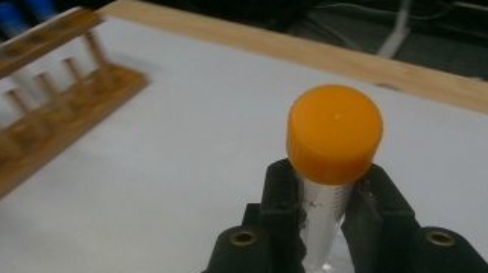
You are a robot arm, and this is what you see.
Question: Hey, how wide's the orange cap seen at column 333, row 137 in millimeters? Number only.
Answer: 16

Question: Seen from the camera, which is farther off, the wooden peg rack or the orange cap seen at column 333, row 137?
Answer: wooden peg rack

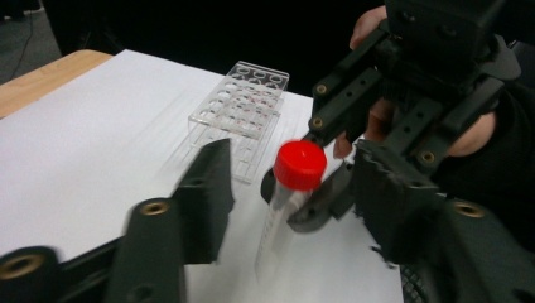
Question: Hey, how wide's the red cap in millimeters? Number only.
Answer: 20

